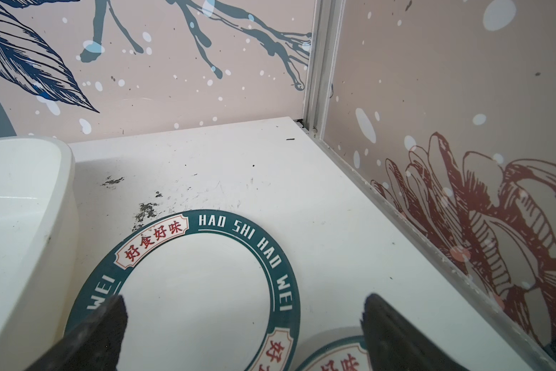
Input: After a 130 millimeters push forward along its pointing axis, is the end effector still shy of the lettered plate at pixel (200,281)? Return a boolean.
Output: false
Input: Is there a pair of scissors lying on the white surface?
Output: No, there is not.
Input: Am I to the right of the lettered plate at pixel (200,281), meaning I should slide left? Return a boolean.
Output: true
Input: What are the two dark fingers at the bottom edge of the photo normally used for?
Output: Gripping and holding objects.
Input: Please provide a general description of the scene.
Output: The scene shows a white surface in a corner, bounded by two pale panels decorated with botanical designs and light spots. Round designs with green borders and lettering appear on the surface, and part of a white, curved object is visible on the left. Two dark gripper fingers extend into view from the bottom edge.
